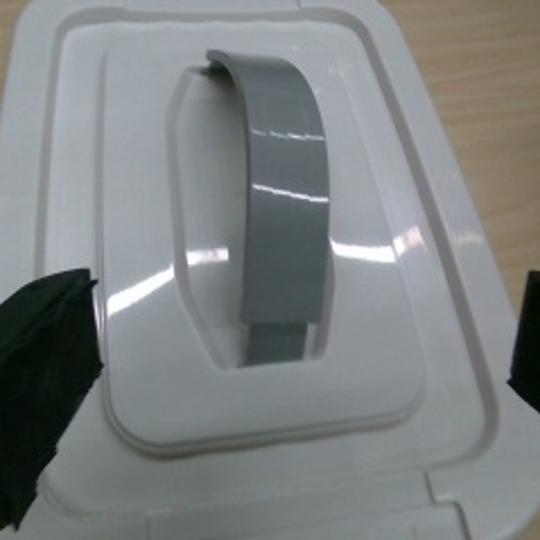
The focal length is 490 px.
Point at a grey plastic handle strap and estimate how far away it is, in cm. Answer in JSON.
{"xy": [288, 215], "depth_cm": 13.6}
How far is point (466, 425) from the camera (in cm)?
15.0
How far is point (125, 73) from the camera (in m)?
0.205
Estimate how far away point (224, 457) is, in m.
0.138
